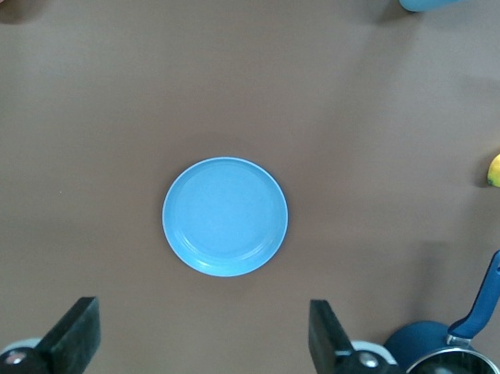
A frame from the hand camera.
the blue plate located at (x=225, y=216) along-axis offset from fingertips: 0.419 m
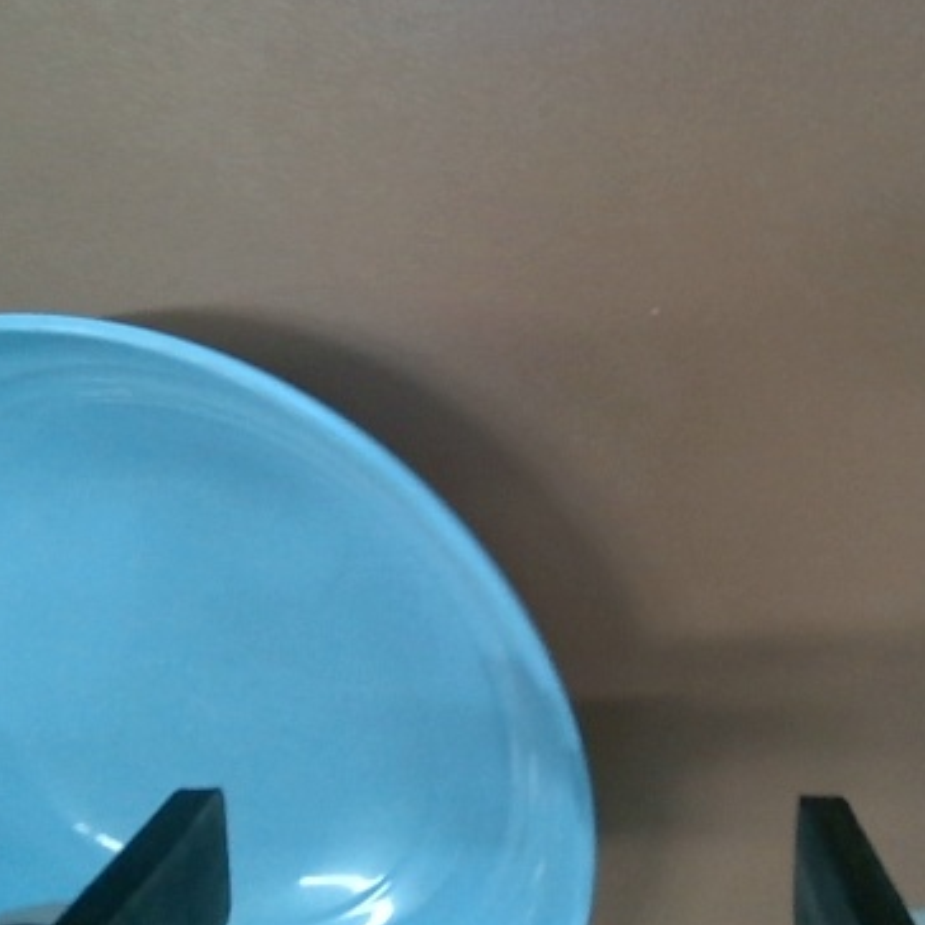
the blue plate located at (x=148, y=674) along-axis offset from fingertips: 0.058 m
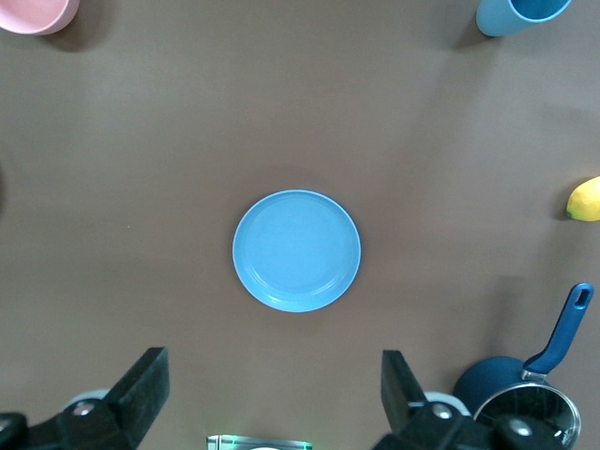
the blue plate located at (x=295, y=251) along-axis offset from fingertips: 0.418 m
